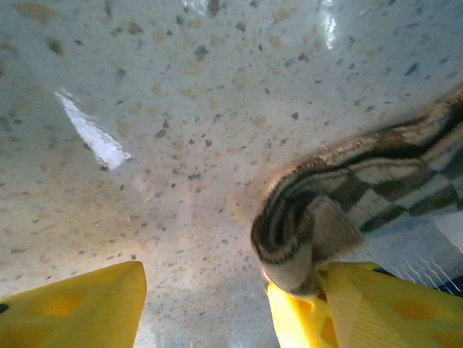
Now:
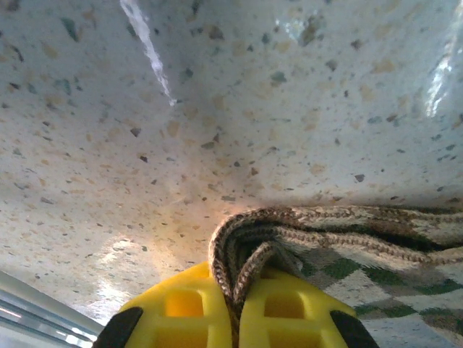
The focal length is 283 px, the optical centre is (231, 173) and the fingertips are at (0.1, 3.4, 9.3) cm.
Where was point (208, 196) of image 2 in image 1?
[176, 181]
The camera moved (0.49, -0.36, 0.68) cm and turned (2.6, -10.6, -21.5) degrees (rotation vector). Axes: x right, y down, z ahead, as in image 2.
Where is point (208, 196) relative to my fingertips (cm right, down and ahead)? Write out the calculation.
In image 1: (176, 181)
Lens distortion: small
Corrected for the turn = (176, 181) rotated by (-2.6, 10.6, 21.5) degrees = (226, 183)
Shift in x = 226 − 208 = 18 px
Pixels from centre = 226 − 231 = -5 px
Depth = (focal length × move right − pixels from centre × move ahead) / shift = (283 × 0.49 − (-5) × 0.68) / 18 = (138.67 − (-3.4)) / 18 = 142.07 / 18 = 7.9 cm
Right of the camera = (x − centre x) × depth / focal length = (208 − 231) × 7.9 / 283 = -0.6 cm
Down from the camera = (y − centre y) × depth / focal length = (196 − 173) × 7.9 / 283 = 0.6 cm
Offset = (right, down, depth) − fingertips = (-0.6, 0.6, 7.9) − (0.1, 3.4, 9.3) = (-0.7, -2.8, -1.4) cm
Between the fingers? no
